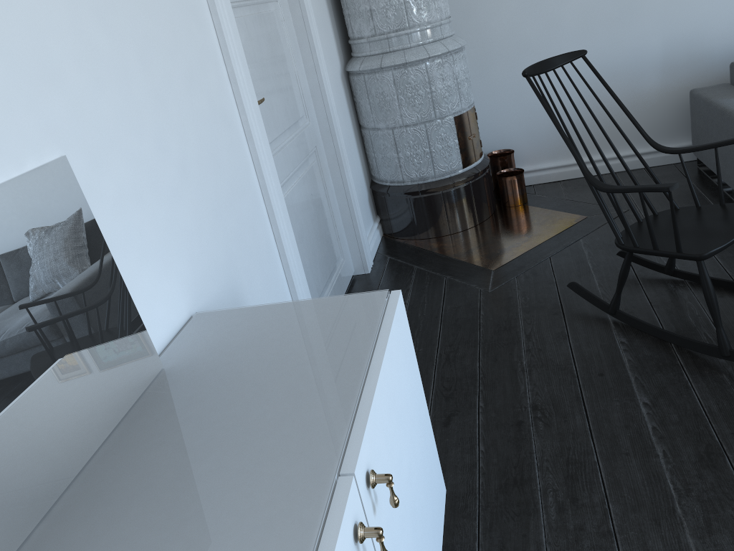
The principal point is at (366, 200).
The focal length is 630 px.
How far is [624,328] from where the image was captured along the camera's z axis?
2.43 meters

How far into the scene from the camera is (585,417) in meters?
2.02

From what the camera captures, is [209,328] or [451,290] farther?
[209,328]

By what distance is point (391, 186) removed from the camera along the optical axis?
3705 mm

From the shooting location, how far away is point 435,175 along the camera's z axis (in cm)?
360

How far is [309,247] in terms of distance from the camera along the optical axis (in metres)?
2.78

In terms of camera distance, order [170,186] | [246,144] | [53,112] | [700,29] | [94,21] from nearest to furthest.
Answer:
[53,112] → [94,21] → [170,186] → [246,144] → [700,29]

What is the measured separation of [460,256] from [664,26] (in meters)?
1.88

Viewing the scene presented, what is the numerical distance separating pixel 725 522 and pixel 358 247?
83.6 inches

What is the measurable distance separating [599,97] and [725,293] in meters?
1.76

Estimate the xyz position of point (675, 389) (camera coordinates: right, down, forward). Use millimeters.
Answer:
(1004, 614, 2054)

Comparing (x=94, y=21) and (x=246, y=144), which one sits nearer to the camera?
(x=94, y=21)

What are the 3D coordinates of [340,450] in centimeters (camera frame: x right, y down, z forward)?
(-40, 369, 932)

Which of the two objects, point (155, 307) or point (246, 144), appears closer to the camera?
point (155, 307)

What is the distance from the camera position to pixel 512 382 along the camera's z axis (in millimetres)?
2270

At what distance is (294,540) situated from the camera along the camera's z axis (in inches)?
334

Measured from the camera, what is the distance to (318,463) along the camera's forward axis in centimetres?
921

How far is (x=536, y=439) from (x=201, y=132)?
140 cm

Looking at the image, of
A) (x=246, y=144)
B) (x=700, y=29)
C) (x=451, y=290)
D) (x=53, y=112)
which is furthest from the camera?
(x=700, y=29)

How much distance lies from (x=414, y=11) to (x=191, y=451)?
8.02m

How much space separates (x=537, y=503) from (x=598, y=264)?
57.7 inches

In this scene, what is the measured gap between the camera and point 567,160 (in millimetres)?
4114

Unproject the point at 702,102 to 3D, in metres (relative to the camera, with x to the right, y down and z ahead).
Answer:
(1.85, -0.54, 3.48)
